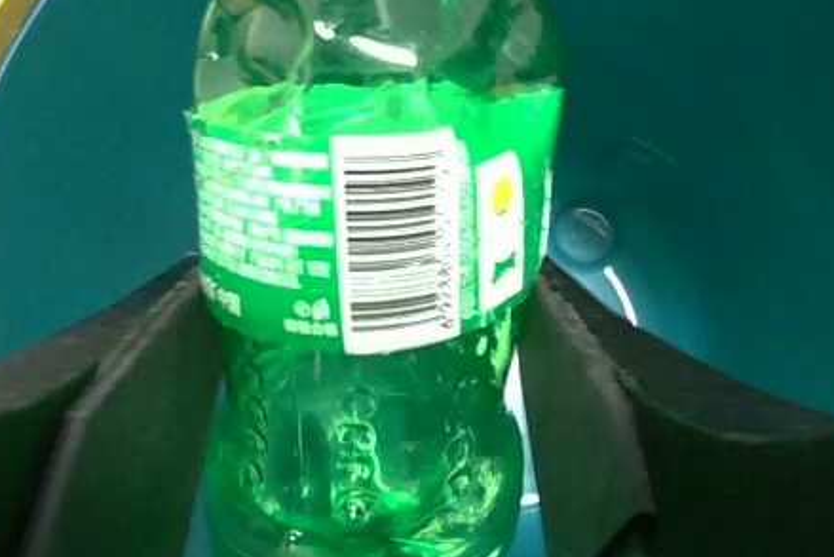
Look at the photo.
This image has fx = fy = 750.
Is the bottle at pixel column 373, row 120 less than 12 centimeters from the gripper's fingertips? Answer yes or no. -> Yes
